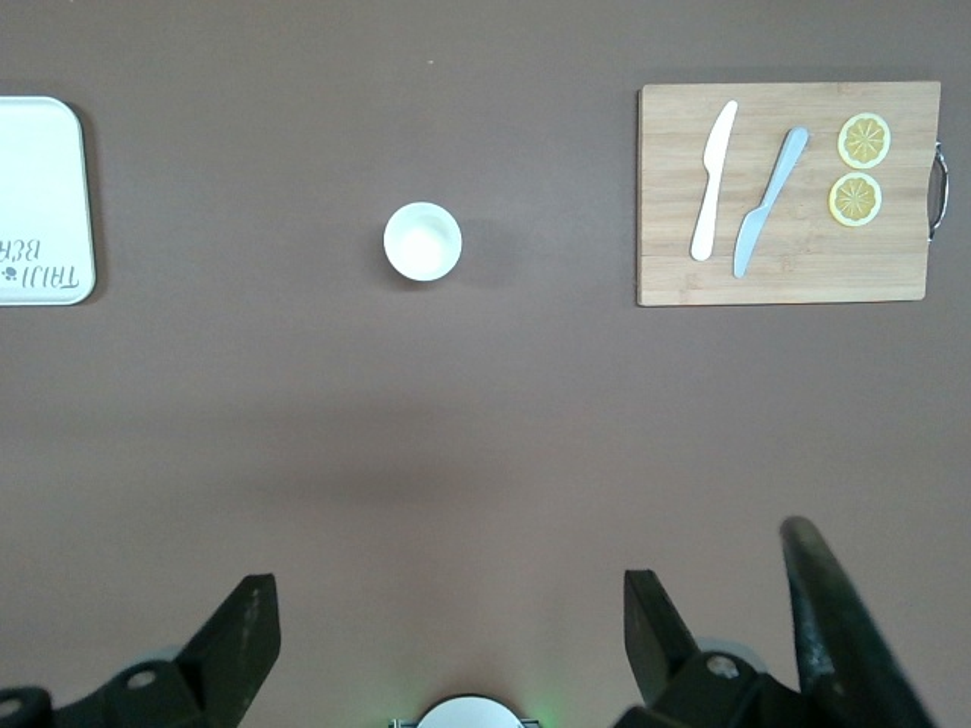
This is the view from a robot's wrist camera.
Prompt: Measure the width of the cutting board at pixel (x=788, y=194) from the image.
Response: Approximately 33.6 cm.

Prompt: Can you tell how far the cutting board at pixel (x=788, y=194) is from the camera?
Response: It's about 65.5 cm away.

